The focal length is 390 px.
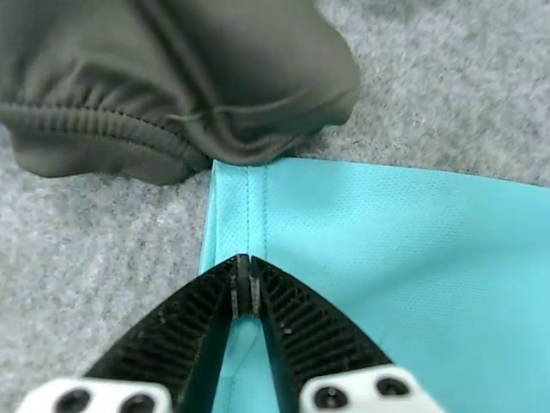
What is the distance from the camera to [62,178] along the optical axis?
0.475ft

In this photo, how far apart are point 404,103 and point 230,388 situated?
126mm

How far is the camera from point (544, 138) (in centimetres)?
16.2

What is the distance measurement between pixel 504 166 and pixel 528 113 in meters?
0.03

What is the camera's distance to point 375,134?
0.16 meters

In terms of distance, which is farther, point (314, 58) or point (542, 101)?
point (542, 101)

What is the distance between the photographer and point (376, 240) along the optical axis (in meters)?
0.14

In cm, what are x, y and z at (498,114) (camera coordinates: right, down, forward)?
(9.6, -3.6, 16.1)

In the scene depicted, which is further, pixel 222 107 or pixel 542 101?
pixel 542 101

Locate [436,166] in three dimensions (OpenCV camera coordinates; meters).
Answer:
(0.069, -0.014, 0.157)

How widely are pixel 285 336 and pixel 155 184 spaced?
0.08m

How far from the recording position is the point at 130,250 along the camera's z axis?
14.4cm

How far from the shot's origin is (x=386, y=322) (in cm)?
14.3

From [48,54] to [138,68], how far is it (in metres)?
0.02

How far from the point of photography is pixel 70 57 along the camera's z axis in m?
0.11

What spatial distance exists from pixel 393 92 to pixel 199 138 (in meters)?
0.08

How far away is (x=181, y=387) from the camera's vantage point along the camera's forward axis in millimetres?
77

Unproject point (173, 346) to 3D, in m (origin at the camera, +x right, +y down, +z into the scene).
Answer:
(-0.021, 0.032, 0.088)

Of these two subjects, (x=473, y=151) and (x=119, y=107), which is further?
(x=473, y=151)

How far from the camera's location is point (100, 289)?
14.2 centimetres
